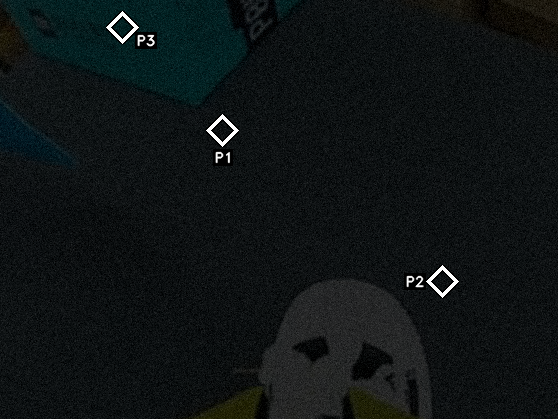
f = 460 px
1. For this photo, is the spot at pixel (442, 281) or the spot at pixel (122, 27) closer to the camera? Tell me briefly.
Looks like the spot at pixel (442, 281).
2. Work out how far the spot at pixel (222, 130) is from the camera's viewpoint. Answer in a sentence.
It's roughly 413 mm from the lens.
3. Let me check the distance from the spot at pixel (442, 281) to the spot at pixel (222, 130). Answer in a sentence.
I'd say 233 mm.
